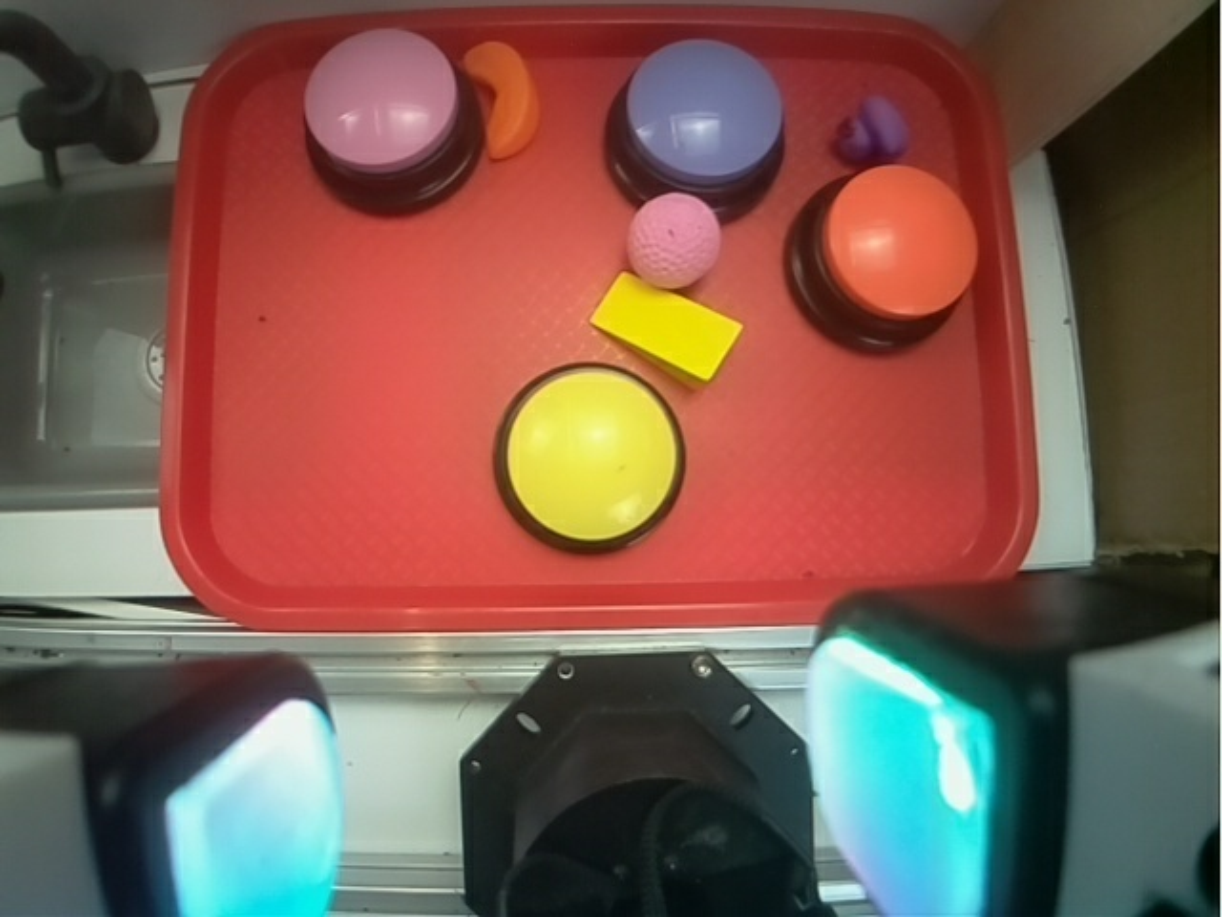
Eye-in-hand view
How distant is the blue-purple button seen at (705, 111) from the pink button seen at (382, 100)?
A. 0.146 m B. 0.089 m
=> A
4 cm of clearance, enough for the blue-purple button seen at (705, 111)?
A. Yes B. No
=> B
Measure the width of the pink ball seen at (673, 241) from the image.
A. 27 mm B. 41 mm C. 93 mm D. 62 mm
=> B
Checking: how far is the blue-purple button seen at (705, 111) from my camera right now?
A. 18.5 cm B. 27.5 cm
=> B
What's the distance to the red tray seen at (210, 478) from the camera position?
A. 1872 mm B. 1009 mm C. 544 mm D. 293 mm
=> D
